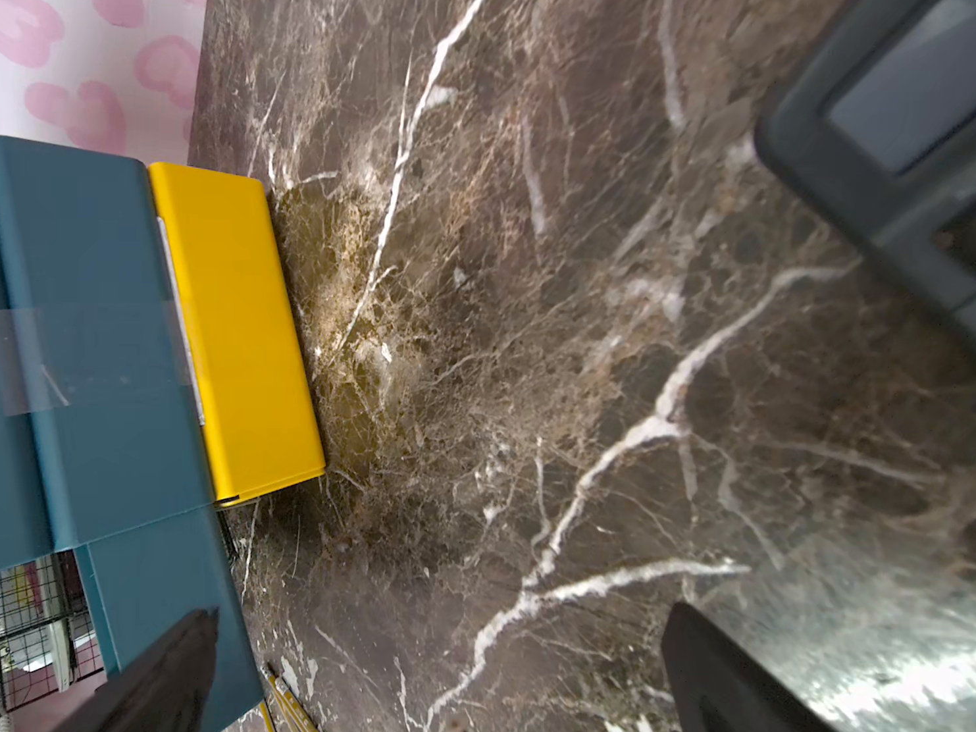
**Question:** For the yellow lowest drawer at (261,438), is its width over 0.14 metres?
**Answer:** No

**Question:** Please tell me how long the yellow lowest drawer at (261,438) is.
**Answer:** Approx. 0.204 metres

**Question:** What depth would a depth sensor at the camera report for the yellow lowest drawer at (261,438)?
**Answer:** Approx. 0.271 metres

